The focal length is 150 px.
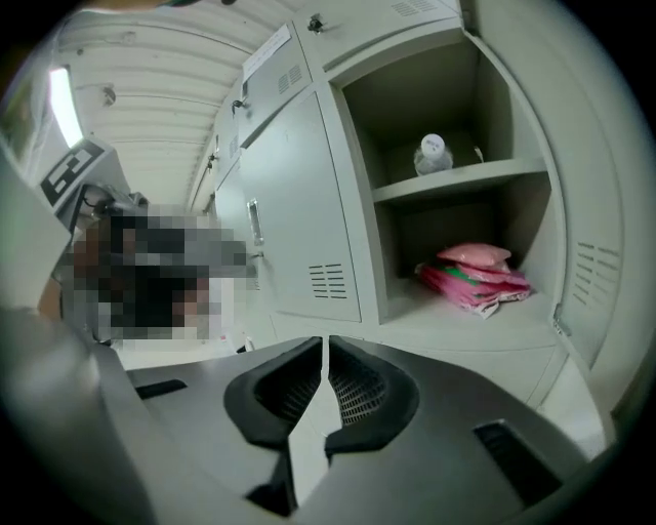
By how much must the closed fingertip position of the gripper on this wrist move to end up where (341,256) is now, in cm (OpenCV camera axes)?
(3.1, -5.7, 13.4)

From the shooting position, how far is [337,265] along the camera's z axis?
24.7 cm

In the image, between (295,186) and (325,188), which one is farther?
(295,186)

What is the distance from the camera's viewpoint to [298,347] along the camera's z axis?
0.09m

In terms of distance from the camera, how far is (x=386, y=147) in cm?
40.5

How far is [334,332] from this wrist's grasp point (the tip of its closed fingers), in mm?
199

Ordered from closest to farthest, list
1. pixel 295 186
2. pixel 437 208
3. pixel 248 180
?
pixel 295 186 < pixel 248 180 < pixel 437 208

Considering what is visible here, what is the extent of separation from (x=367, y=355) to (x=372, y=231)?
173 millimetres

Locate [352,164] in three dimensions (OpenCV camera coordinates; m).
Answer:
(0.037, -0.135, 0.199)

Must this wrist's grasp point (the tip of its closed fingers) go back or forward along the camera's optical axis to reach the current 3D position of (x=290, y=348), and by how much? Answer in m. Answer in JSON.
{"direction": "back", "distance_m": 0.021}

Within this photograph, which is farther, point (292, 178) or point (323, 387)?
point (323, 387)

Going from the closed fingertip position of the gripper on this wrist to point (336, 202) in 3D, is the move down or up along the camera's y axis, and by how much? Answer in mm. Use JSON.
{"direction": "up", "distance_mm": 140}

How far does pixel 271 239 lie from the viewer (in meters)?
0.33

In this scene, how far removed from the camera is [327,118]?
201 mm

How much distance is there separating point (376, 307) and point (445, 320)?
0.11 m

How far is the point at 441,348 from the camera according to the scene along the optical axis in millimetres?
169

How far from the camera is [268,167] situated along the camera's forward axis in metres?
0.30

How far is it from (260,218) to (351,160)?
23.7 cm

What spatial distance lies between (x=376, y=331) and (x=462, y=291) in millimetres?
156

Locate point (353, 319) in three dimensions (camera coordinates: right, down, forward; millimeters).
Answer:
(46, 102, 251)

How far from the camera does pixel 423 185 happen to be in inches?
7.69

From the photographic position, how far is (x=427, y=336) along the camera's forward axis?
0.18m

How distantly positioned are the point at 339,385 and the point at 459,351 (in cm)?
18.8

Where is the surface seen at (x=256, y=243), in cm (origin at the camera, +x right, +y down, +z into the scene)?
(-17.0, -3.9, 35.9)

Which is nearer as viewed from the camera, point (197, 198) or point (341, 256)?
point (341, 256)

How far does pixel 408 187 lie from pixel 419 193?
0.082 feet

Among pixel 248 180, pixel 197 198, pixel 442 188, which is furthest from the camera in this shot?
pixel 197 198
